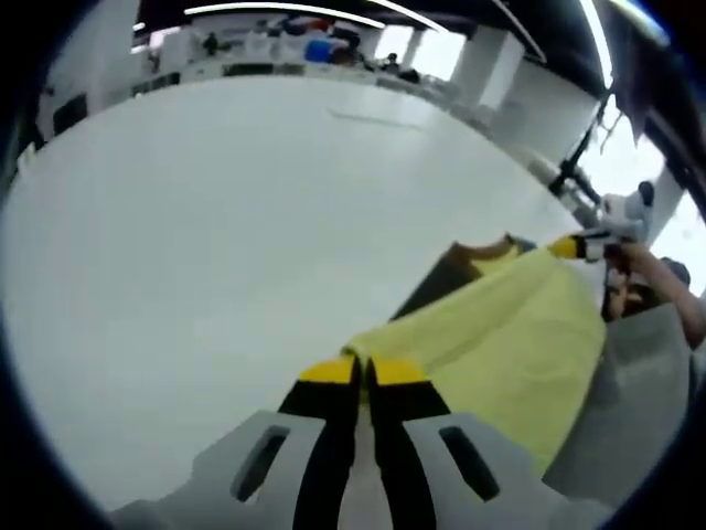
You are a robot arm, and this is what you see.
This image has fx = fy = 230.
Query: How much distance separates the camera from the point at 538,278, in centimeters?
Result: 21.5 cm
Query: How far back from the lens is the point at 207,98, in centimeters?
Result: 37.2 cm
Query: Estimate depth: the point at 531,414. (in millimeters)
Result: 110 mm
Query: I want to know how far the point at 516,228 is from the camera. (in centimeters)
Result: 29.6 cm
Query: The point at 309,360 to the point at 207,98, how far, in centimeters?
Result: 61.2 cm
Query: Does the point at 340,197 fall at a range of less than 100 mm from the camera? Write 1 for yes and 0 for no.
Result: 0
